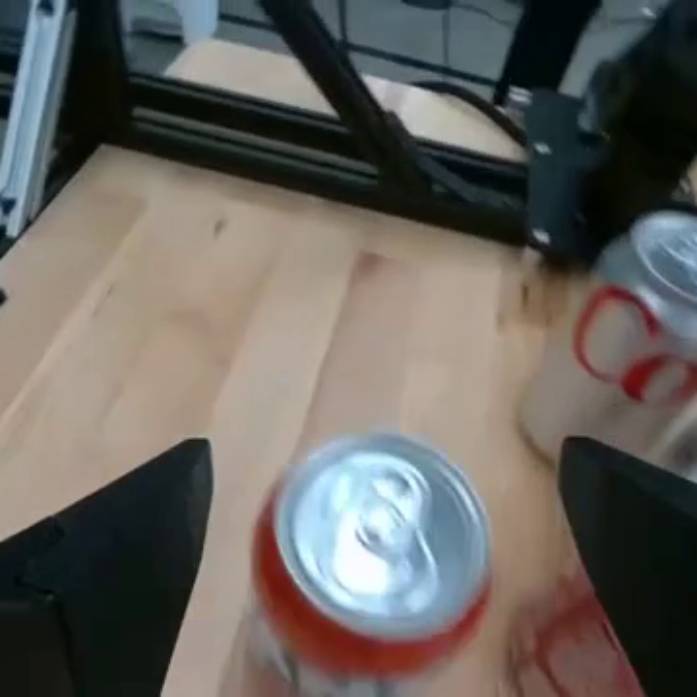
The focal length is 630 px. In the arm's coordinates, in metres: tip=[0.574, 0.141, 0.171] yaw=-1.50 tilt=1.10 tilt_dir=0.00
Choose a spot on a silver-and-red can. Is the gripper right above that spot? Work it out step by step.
Silver-and-red can: at (370, 539)
Where the gripper would land: (351, 578)
Gap right in the image ≈ 0.005 m
Gap up in the image ≈ 0.010 m
Image right, in the arm's axes = (cos(yaw), sin(yaw)) = (cos(-1.50), sin(-1.50)) = (0.071, -0.997)
Image up, in the arm's axes = (-sin(yaw), cos(yaw)) = (0.997, 0.071)
Move = gap right * image right + gap up * image up = 0.005 * (0.071, -0.997) + 0.010 * (0.997, 0.071) = (0.010, -0.004) m
New position = tip + move = (0.574, 0.141) + (0.010, -0.004) = (0.584, 0.137) m
Distance to move = sqrt(0.010^2 + (-0.004)^2) = 0.011 m
Lined up (within 0.02 m)? 0.011 < 0.02, so yes
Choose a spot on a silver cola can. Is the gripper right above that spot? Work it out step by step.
Silver cola can: at (672, 308)
Where the gripper would land: (351, 578)
Gap right in the image ≈ 0.124 m
Gap up in the image ≈ 0.110 m
Image right, in the arm's axes = (cos(yaw), sin(yaw)) = (cos(-1.50), sin(-1.50)) = (0.071, -0.997)
Image up, in the arm's axes = (-sin(yaw), cos(yaw)) = (0.997, 0.071)
Move = gap right * image right + gap up * image up = 0.124 * (0.071, -0.997) + 0.110 * (0.997, 0.071) = (0.118, -0.116) m
New position = tip + move = (0.574, 0.141) + (0.118, -0.116) = (0.692, 0.025) m
Distance to move = sqrt(0.118^2 + (-0.116)^2) = 0.165 m
Lined up (within 0.02 m)? 0.165 >= 0.02, so no
